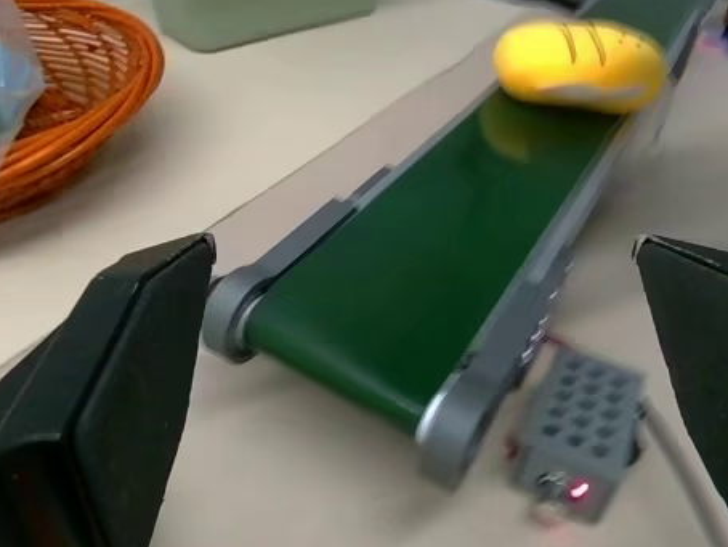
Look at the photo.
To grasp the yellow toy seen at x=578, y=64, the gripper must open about 50 millimeters.
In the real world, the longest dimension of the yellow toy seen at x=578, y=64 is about 99 millimeters.
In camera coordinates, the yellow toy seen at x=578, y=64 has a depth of 350 millimeters.
